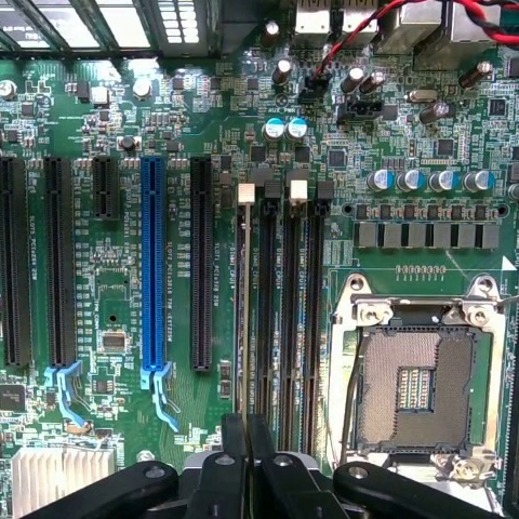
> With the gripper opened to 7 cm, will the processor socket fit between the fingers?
Yes.
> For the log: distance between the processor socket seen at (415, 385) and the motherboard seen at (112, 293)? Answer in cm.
14.2
